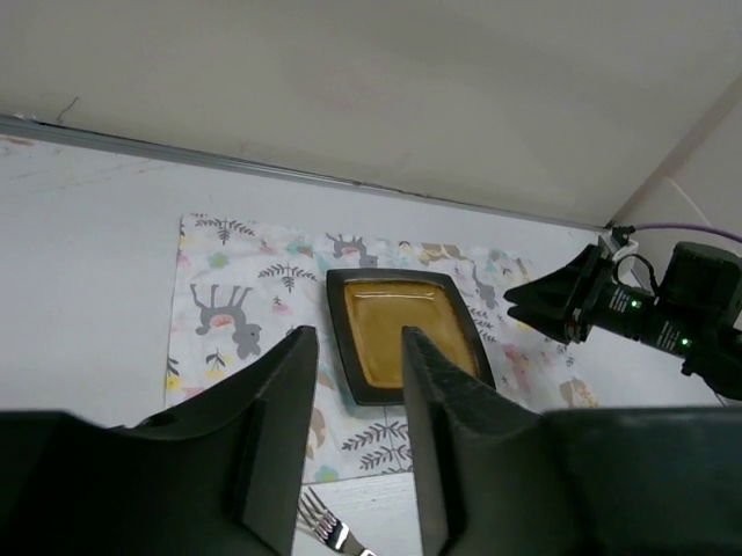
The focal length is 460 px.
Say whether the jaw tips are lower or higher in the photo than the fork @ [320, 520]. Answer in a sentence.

The jaw tips are higher in the photo.

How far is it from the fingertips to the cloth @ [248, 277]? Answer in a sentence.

The gap between the jaw tips and the cloth @ [248, 277] is about 43.9 centimeters.

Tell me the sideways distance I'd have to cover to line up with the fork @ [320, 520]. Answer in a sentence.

The side-to-side move that centers the gripper on the fork @ [320, 520] is 4.3 centimeters left.

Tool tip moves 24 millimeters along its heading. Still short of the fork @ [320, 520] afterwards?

no

